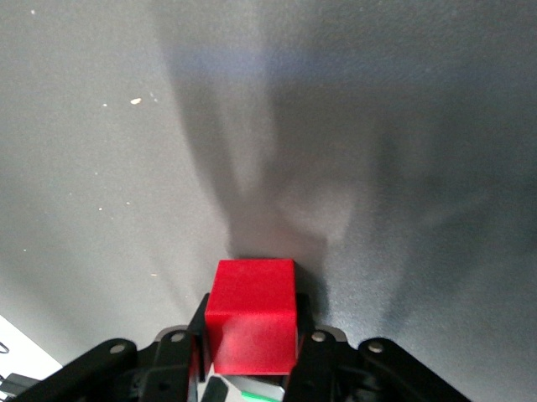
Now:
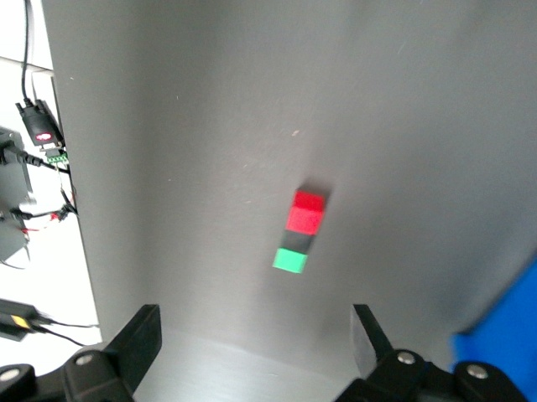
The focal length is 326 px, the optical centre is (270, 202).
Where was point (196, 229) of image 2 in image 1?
[118, 317]
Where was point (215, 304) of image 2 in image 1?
out of view
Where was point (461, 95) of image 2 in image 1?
out of view
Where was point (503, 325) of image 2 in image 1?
out of view
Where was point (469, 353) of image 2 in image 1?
out of view
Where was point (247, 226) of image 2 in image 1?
[186, 314]
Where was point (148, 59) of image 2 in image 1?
out of view
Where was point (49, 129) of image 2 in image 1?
out of view
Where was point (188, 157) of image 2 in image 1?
[19, 208]
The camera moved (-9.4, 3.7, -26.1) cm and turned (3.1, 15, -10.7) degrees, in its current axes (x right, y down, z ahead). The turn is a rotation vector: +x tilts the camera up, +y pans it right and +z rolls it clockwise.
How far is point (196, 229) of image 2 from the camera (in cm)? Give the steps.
Same point in image 1: (118, 317)
Lens distortion: small
With the camera's turn undone = (118, 317) rotated by (-3.1, -15, 10.7) degrees = (-35, 316)
Shift in x = -35 - 196 = -231 px
Pixels from centre = -35 - 270 = -305 px
Depth = (focal length * move right - pixels from centre * move ahead) / shift = (326 * (-9.4) - (-305) * (-26.1)) / (-231) = (-3064.4 - 7960.5) / (-231) = -11024.9 / (-231) = 47.7 cm
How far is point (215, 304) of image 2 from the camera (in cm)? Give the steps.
Same point in image 1: out of view, so can't triangulate
Depth by eye ~ 56.1 cm
